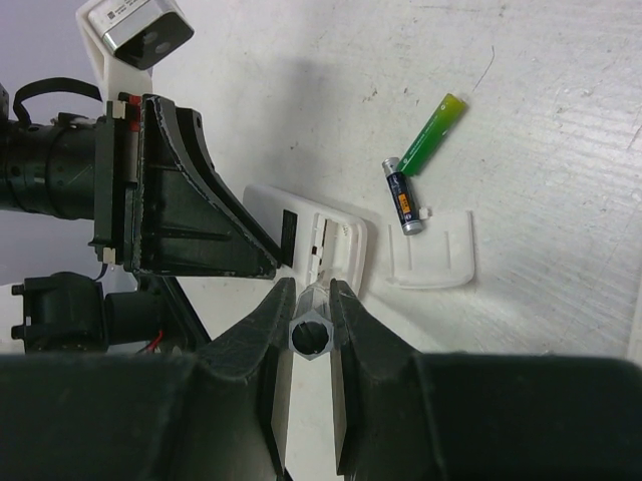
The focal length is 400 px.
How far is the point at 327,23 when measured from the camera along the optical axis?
10.46 inches

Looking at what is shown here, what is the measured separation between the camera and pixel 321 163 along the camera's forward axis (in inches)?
10.49

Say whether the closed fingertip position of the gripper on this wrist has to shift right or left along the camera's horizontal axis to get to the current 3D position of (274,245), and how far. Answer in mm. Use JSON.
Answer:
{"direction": "left", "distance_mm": 26}

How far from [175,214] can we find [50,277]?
283 mm

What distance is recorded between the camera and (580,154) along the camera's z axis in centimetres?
14.6

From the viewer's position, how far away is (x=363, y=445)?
0.062 meters

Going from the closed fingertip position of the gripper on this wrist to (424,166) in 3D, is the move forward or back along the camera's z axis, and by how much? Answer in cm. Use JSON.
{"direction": "forward", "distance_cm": 5.2}

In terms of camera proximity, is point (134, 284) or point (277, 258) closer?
point (277, 258)

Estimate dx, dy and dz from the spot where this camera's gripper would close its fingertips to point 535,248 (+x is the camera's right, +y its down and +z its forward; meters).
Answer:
(0.090, -0.015, 0.009)

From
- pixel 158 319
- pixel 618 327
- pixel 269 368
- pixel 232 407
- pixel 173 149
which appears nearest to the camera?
pixel 232 407

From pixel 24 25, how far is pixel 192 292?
0.440m

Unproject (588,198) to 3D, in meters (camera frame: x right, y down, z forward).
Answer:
(0.099, -0.015, 0.144)

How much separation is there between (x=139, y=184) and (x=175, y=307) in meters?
0.282

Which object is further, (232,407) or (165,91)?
(165,91)

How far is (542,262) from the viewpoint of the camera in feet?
0.510

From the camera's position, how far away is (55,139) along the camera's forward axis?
226mm

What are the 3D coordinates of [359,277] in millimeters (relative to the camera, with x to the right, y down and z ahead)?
(24, 22, 229)

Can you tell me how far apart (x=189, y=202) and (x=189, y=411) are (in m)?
0.208

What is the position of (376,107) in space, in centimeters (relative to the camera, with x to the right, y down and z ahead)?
(3.4, -7.6, 22.8)

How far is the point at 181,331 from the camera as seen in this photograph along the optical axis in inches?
17.27

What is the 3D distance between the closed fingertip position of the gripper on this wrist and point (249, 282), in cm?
20.0

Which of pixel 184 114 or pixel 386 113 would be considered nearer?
pixel 386 113

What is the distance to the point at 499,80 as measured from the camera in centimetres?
17.2

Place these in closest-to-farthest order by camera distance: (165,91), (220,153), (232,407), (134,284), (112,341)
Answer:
(232,407), (220,153), (112,341), (165,91), (134,284)

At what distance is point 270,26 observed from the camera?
0.323 metres

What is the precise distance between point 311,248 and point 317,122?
91 mm
